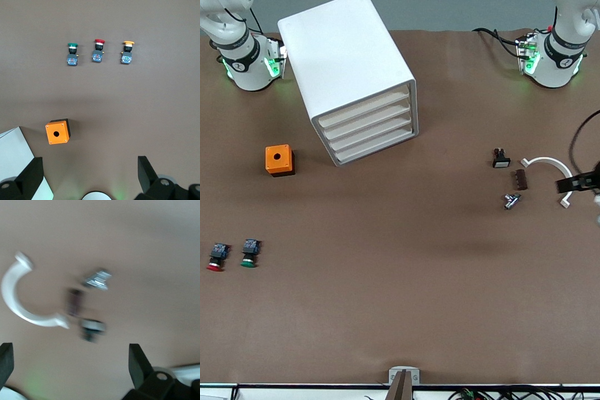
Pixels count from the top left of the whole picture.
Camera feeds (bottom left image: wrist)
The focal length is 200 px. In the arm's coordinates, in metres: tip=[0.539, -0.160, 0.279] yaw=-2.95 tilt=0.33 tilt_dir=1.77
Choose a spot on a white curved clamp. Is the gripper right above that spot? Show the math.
White curved clamp: pixel (9, 289)
Going straight down, the gripper lands at: (77, 254)
Gap right in the image ~ -0.160 m
Gap up in the image ~ -0.080 m
Image right, in the arm's axes = (cos(yaw), sin(yaw)) = (cos(-2.95), sin(-2.95)) = (-0.982, -0.190)
Image up, in the arm's axes = (-sin(yaw), cos(yaw)) = (0.190, -0.982)
Move = gap right * image right + gap up * image up = -0.160 * (-0.982, -0.190) + (-0.080) * (0.190, -0.982) = (0.142, 0.109) m
New position = tip + move = (0.539, -0.160) + (0.142, 0.109) = (0.681, -0.051) m
Distance to move = sqrt(0.142**2 + 0.109**2) = 0.179 m
Lined up (within 0.02 m)? 0.179 >= 0.02, so no
